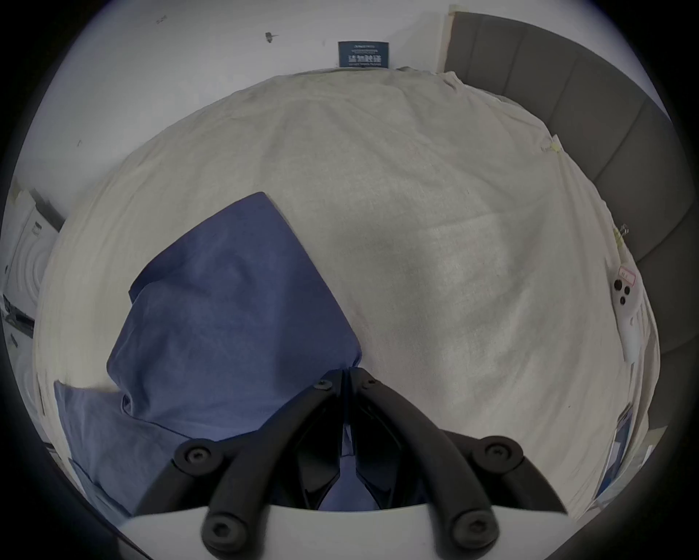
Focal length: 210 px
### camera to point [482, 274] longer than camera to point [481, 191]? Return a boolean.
False

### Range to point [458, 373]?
10.6 centimeters.

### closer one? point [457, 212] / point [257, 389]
Point [257, 389].

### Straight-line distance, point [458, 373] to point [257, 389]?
12.5 centimeters.

